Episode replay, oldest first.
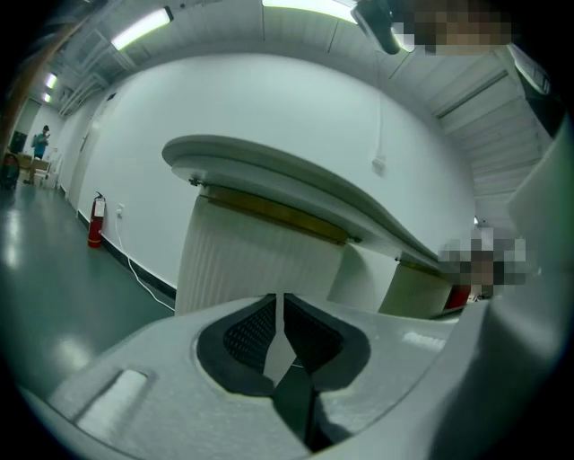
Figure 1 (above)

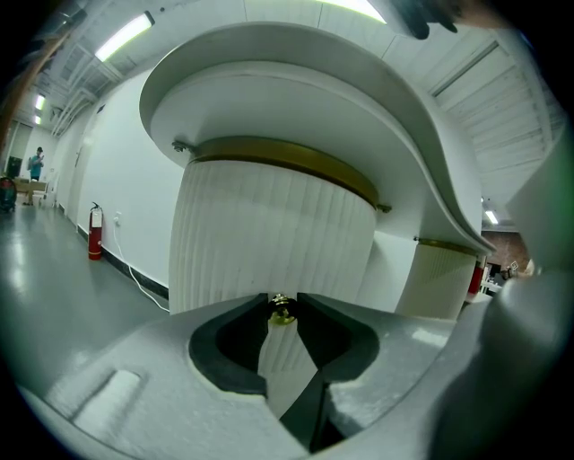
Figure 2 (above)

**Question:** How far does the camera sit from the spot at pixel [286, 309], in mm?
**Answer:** ~105 millimeters

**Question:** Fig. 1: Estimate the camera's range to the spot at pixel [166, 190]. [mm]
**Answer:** ~681 millimeters

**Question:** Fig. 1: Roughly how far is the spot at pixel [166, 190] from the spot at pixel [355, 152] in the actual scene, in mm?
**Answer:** ~1310 millimeters

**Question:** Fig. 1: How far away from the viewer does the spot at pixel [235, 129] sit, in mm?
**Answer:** ~760 millimeters

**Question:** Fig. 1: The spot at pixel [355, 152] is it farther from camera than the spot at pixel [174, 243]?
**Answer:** Yes

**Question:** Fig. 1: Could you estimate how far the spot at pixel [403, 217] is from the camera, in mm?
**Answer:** ~846 millimeters

